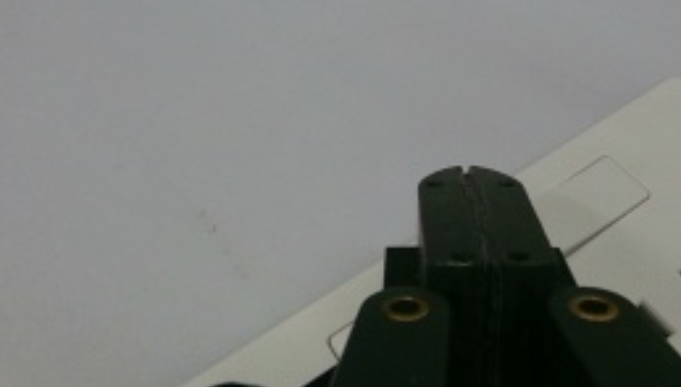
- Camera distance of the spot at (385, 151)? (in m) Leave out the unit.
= 0.165
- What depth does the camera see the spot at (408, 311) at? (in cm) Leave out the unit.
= 7.2
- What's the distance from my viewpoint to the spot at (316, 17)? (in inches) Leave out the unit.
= 8.1
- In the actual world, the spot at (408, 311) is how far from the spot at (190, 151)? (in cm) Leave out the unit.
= 12.1
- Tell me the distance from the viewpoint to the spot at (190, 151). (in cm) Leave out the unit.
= 17.8
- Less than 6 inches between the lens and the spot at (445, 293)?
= Yes.
